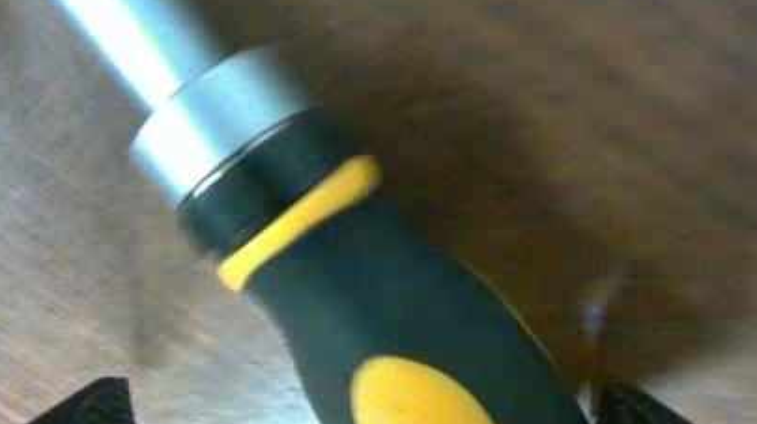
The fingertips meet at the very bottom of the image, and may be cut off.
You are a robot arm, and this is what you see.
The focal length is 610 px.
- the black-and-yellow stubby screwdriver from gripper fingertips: 26 mm
